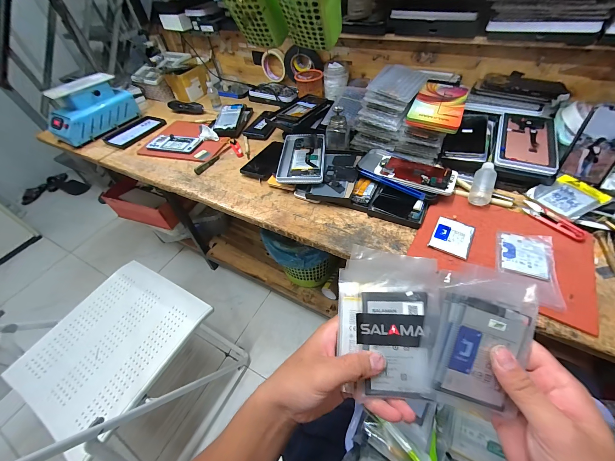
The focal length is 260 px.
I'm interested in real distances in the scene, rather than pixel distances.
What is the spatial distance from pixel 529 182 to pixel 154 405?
3.131 ft

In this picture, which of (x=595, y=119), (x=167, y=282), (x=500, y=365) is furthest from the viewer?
(x=167, y=282)

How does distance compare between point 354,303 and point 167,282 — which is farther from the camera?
point 167,282

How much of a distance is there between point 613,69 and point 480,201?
389mm

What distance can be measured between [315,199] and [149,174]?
17.51 inches

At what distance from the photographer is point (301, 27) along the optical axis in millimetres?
428

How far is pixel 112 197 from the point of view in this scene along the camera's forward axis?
1008 mm

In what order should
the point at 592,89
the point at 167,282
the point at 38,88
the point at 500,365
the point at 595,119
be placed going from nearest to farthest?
1. the point at 500,365
2. the point at 595,119
3. the point at 592,89
4. the point at 167,282
5. the point at 38,88

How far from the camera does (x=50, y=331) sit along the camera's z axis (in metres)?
0.69

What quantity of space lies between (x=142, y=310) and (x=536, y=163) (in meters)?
0.99

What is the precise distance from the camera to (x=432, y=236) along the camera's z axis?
1.505ft

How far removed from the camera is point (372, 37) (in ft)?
2.12

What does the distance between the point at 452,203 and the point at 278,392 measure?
45.9cm

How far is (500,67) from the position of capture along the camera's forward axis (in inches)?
23.79

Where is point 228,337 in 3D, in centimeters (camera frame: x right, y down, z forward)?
(-32.4, 44.1, 106.9)

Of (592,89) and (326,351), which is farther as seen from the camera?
(592,89)

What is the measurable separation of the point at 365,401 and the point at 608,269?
44.4 centimetres

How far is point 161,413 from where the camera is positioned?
0.89 meters

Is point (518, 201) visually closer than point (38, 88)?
Yes

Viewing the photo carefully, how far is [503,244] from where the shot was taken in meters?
0.43

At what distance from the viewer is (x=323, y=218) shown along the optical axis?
524 mm

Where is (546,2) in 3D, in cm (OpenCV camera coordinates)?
(42.2, -40.3, 45.9)

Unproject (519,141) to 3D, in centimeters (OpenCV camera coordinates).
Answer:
(43.0, -18.2, 52.7)
